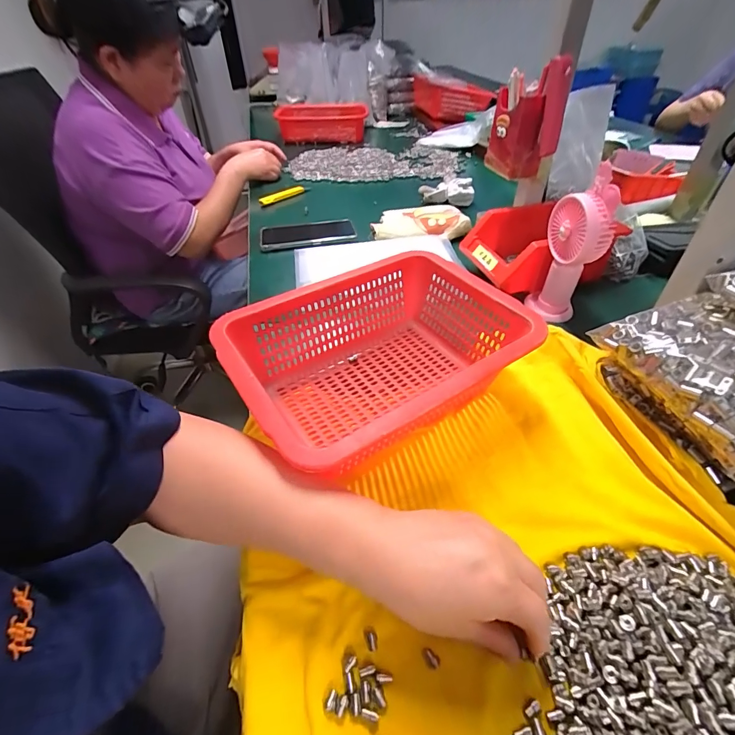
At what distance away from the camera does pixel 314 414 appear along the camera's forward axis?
383mm

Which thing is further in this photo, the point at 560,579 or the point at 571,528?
the point at 571,528

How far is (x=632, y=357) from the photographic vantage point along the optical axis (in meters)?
0.336

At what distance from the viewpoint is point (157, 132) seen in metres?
0.807

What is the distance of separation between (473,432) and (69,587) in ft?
1.006

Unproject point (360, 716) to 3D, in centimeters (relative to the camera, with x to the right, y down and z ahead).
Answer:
(-0.4, 20.3, 22.5)

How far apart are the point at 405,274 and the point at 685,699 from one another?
1.309ft

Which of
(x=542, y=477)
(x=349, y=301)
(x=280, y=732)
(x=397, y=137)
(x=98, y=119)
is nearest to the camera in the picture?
(x=280, y=732)

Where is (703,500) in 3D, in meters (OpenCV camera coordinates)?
(0.262, 0.104, 0.303)

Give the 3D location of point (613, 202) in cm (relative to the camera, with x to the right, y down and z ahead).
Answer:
(24.9, -16.8, 39.3)

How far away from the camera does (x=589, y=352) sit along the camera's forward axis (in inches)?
17.59

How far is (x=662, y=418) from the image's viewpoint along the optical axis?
0.354 m

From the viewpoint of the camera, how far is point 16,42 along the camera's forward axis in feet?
2.258

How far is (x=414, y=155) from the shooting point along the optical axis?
111.5 centimetres

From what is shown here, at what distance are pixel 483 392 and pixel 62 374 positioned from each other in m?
0.353

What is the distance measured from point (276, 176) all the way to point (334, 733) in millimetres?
1015

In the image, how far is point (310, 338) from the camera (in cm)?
41.7

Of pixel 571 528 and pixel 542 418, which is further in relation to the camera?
pixel 542 418

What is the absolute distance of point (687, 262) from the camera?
1.181 ft

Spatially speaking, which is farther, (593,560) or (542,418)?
(542,418)

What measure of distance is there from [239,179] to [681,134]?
1.222 meters

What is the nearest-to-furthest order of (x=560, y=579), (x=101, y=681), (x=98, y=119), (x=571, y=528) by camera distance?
(x=101, y=681)
(x=560, y=579)
(x=571, y=528)
(x=98, y=119)

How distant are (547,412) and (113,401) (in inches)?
14.69
